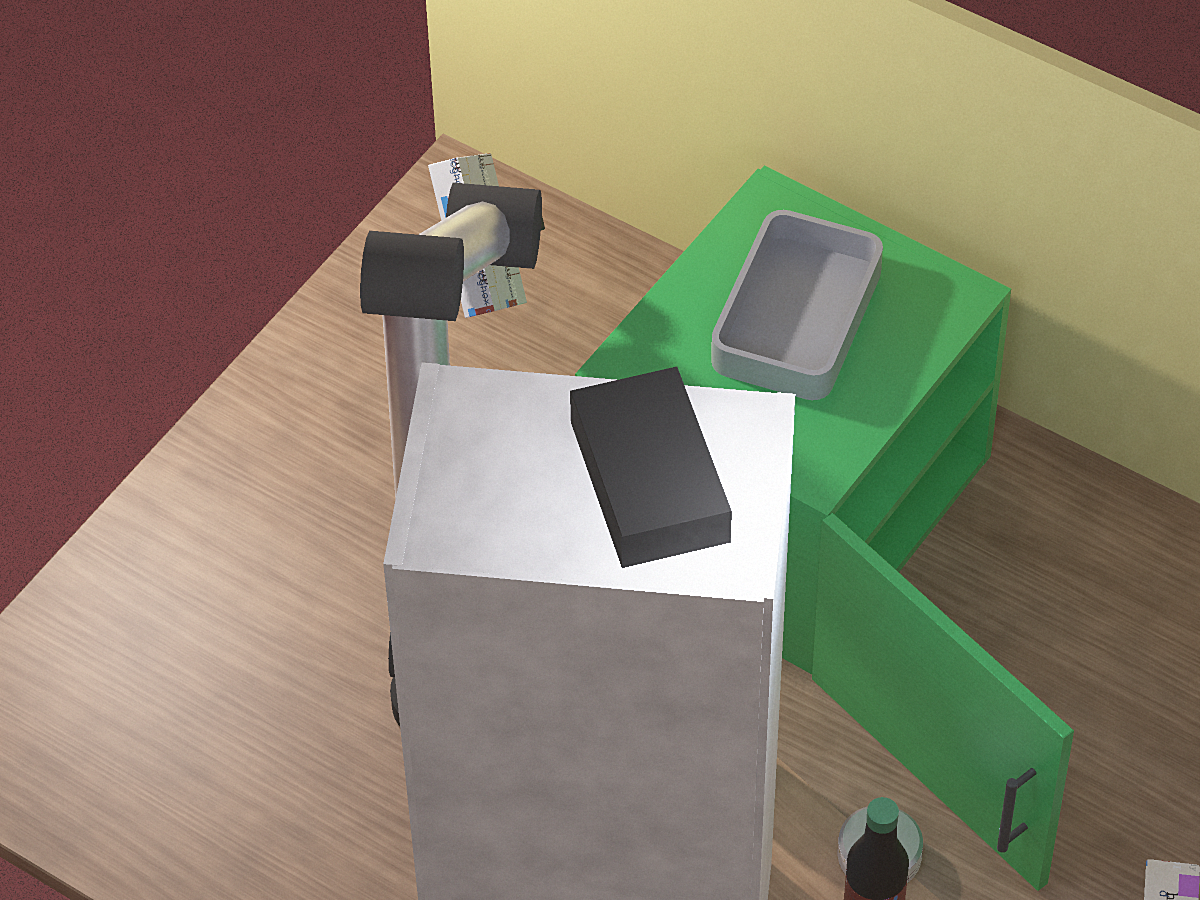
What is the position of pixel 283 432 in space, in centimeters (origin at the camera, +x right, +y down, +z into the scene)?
(-35.1, -1.9, 394.9)

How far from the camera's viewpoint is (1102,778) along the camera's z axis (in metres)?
3.661

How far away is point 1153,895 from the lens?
11.731 feet

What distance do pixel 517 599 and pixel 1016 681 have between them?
67.9 cm

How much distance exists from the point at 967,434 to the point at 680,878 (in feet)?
2.761

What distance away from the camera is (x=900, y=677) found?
3564 millimetres

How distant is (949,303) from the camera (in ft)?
12.068

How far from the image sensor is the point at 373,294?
3.206 meters

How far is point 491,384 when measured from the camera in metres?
3.008

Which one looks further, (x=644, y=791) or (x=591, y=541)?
(x=644, y=791)

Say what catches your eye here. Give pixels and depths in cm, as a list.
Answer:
- bottle [878, 857]: 340.6 cm
- tray [797, 304]: 367.6 cm

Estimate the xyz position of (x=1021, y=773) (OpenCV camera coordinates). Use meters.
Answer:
(0.410, 0.315, 3.464)

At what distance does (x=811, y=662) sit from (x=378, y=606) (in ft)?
1.535

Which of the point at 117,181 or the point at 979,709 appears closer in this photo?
the point at 979,709

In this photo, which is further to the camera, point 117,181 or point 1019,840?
point 117,181

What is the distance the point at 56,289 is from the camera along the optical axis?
16.486ft

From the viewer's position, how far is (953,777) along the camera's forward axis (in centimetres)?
359.1

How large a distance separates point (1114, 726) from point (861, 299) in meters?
0.521
